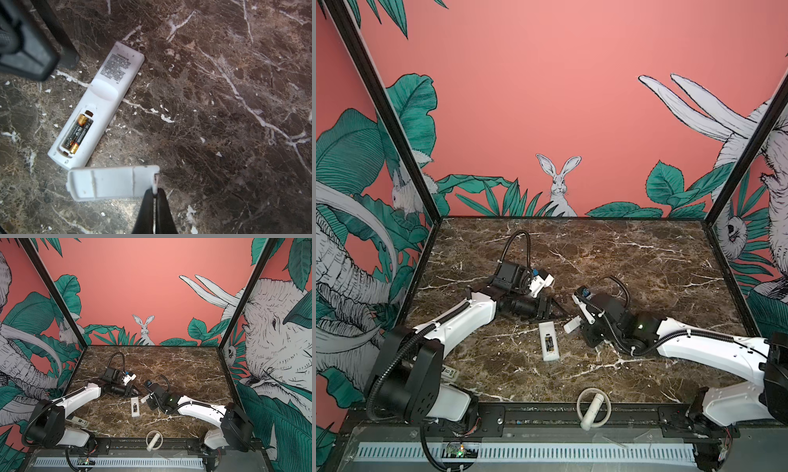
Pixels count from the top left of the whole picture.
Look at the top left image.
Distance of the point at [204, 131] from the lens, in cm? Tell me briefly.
Depth: 19.0 cm.
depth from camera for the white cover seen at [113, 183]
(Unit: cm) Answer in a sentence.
It's roughly 9.0 cm from the lens.
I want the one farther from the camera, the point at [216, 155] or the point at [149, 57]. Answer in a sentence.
The more distant is the point at [149, 57].
